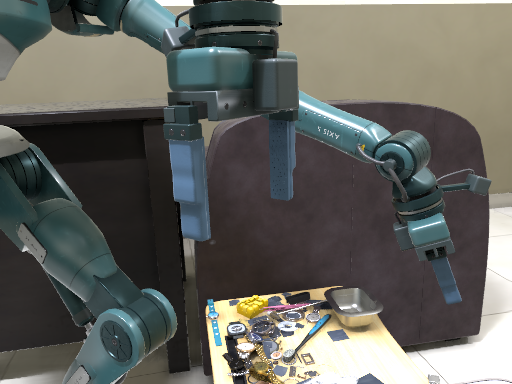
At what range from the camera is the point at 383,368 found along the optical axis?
0.783 m

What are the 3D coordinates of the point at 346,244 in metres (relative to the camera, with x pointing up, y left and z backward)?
(-0.140, -0.241, -1.118)

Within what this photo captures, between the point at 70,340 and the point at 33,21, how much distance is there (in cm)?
89.7

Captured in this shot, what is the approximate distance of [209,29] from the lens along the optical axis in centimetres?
29.5

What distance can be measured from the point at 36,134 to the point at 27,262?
1.100 feet

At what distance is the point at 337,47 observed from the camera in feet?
7.020

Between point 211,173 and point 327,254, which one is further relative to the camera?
point 327,254

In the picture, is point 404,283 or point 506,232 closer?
point 404,283

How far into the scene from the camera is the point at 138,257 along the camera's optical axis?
1138 mm

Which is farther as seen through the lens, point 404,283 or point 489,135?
point 489,135

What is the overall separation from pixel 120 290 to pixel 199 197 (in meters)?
0.505

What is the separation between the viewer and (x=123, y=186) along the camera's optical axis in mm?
1084

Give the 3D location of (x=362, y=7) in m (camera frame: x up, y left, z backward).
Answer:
(0.928, -0.535, -2.113)

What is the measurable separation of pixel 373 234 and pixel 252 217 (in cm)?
33.5

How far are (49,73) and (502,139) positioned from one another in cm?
244.8

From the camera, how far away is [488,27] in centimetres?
225.8

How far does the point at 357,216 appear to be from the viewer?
1.103m

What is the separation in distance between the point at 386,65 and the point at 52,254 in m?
1.970

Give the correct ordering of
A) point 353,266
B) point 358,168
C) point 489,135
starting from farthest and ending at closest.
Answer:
point 489,135, point 353,266, point 358,168

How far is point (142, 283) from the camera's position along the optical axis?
3.801 ft

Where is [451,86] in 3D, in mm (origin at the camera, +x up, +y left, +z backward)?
(578, -1072, -2304)

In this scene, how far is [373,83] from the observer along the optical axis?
2220 mm

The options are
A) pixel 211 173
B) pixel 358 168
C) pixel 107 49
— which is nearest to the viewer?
pixel 211 173
